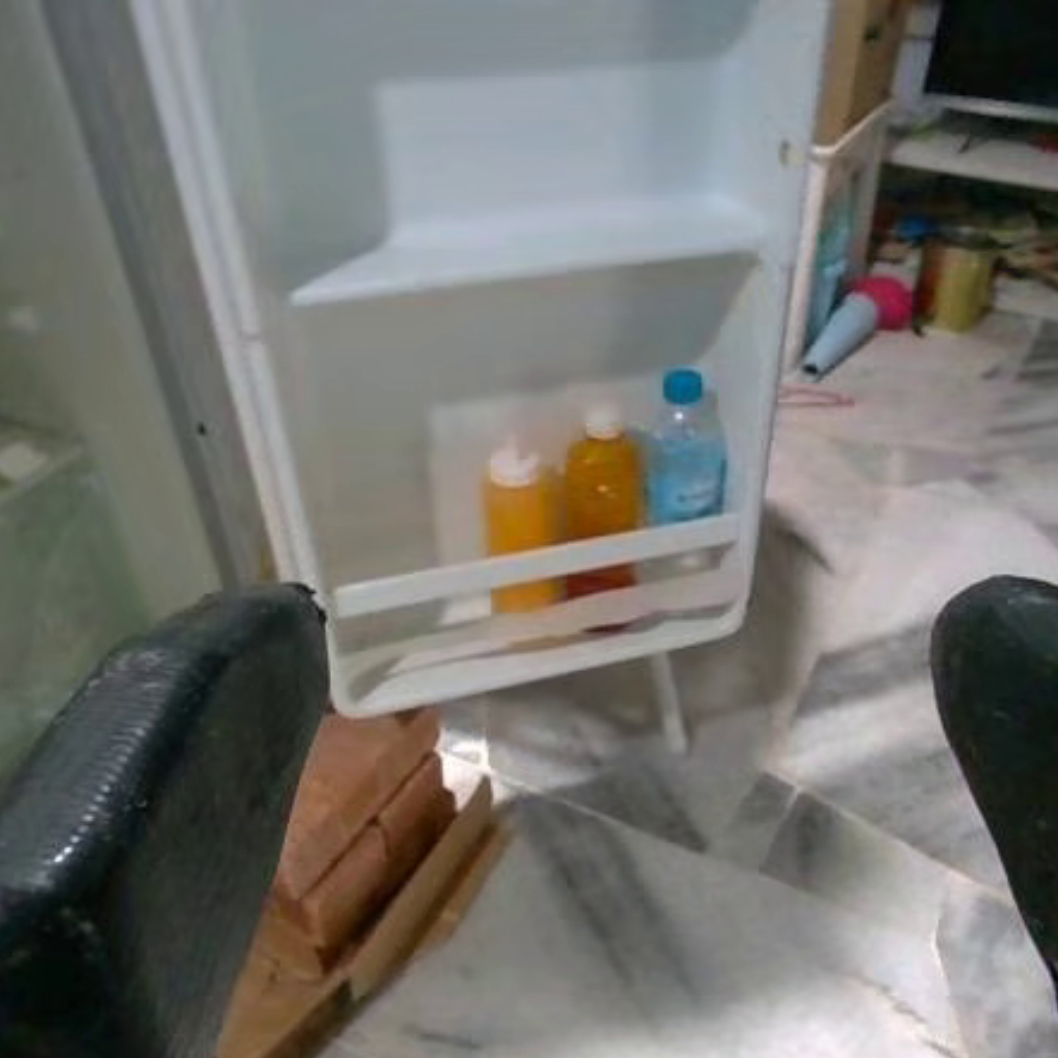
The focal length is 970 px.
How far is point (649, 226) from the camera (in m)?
0.630
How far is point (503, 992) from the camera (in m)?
0.860
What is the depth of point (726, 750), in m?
1.072
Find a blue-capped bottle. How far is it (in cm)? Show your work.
Location: (685, 458)
Endpoints: (685, 367), (685, 520)
Size in pixels = 520 - 367 = 153 px
Real size ~ 11.8 cm
Depth = focal length * real size / size in pixels = 970 * 11.8 / 153 = 74.8 cm
